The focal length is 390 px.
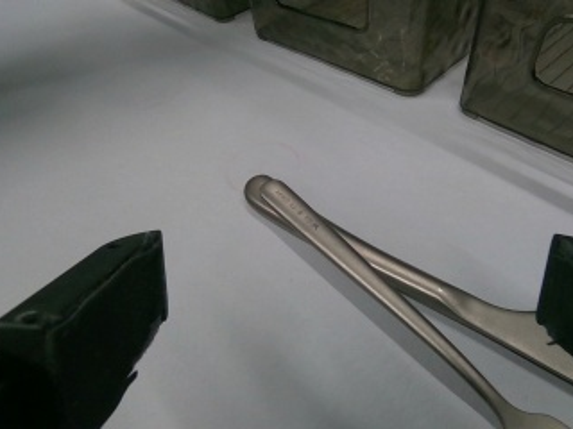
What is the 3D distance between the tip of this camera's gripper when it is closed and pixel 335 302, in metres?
0.047

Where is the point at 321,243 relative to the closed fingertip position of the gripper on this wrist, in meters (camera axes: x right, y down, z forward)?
(-0.001, 0.006, 0.052)

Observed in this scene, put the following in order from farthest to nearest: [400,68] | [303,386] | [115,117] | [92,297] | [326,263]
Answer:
[115,117]
[400,68]
[326,263]
[303,386]
[92,297]

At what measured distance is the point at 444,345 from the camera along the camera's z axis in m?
0.131

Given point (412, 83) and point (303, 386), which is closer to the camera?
point (303, 386)

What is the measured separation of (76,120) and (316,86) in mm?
159

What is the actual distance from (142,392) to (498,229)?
0.152m

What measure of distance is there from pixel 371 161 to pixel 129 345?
0.498ft

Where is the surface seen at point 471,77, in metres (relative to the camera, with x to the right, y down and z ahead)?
(0.096, -0.071, 0.195)

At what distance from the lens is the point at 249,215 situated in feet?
0.610

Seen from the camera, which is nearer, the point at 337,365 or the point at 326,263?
the point at 337,365

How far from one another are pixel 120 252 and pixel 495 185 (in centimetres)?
16.3

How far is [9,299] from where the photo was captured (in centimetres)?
17.6

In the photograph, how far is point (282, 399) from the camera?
131 millimetres

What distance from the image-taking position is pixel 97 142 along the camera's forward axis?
0.802 feet

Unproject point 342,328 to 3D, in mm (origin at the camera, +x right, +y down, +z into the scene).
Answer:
(21, 42, 143)

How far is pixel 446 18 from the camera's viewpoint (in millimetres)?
205

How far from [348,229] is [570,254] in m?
0.105

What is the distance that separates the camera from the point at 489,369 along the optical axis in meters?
0.125

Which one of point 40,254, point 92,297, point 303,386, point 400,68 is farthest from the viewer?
point 400,68

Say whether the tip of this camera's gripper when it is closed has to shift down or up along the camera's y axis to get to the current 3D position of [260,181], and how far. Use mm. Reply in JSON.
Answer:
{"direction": "up", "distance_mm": 23}

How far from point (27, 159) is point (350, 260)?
0.682 ft

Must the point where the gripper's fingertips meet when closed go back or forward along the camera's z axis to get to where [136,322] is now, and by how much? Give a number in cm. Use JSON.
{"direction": "back", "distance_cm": 3.7}

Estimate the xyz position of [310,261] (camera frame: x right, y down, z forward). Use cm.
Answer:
(1.0, 2.0, 16.4)

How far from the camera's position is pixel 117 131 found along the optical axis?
0.816 ft

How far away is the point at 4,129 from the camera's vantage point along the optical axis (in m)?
0.270

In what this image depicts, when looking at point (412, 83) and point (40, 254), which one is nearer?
point (40, 254)
